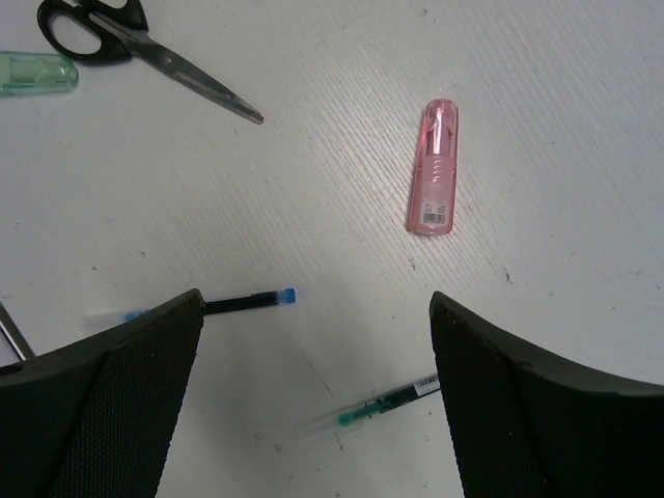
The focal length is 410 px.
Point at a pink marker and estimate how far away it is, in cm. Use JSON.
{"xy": [434, 182], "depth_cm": 24.9}
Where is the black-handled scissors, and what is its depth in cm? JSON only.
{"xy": [120, 28], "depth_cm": 26.0}
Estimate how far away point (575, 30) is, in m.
0.256
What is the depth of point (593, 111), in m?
0.257
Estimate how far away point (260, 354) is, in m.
0.268
